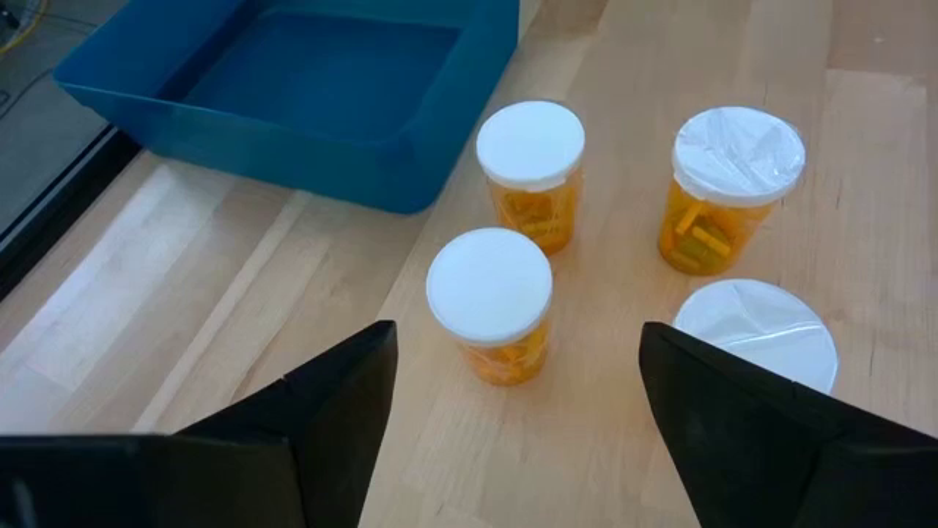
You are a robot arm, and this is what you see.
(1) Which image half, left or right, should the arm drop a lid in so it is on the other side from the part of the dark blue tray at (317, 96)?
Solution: Right.
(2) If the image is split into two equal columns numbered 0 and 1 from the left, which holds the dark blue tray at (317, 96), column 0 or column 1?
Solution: Column 0.
